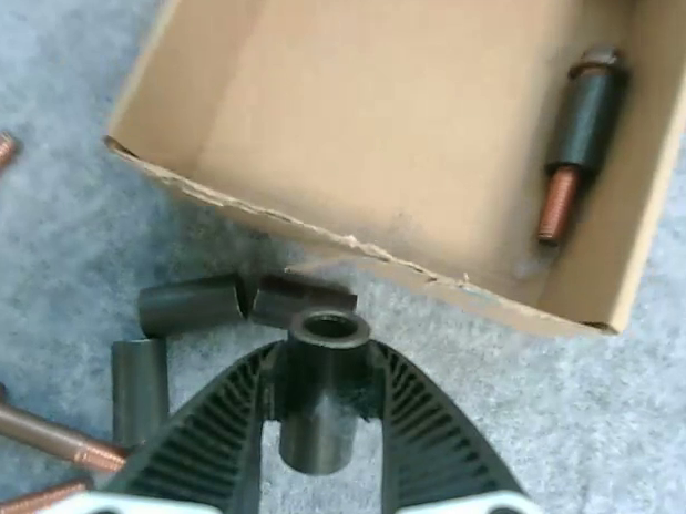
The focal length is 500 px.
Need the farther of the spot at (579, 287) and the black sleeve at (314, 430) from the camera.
The spot at (579, 287).

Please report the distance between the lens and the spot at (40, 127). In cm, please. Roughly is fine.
About 20 centimeters.

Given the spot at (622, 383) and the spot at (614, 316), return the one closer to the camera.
The spot at (614, 316).

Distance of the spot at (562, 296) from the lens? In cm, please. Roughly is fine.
About 17 centimeters.

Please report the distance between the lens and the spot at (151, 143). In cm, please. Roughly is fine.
About 16 centimeters.

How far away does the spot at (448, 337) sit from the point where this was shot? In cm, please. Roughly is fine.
About 19 centimeters.

